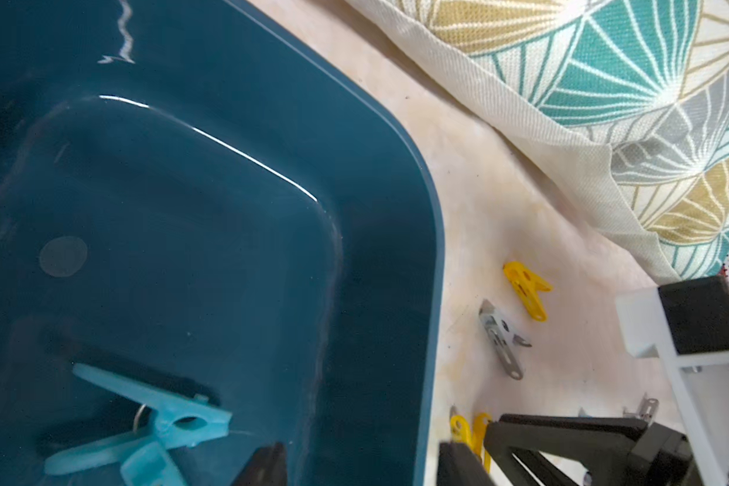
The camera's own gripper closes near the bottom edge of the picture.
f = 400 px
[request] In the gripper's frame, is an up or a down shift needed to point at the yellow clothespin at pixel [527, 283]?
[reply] Down
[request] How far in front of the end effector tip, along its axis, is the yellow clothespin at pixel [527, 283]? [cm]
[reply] About 20.0 centimeters
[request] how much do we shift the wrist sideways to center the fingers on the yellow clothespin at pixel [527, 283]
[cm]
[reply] Right: 13.1 centimeters
